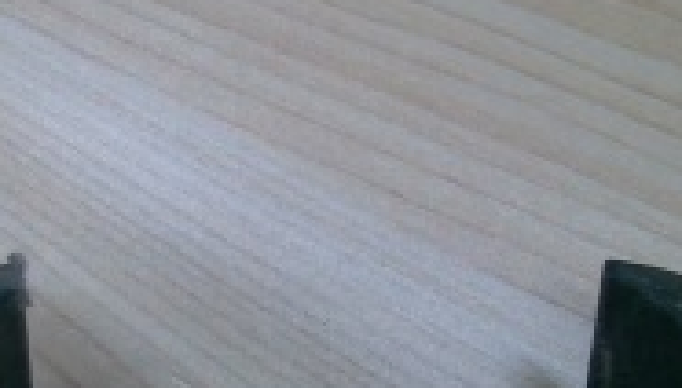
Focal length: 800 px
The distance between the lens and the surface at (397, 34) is 14.3 cm.
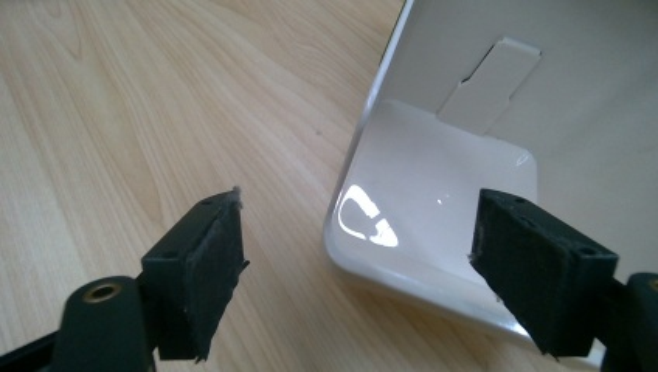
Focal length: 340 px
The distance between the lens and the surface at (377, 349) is 16.6 cm.
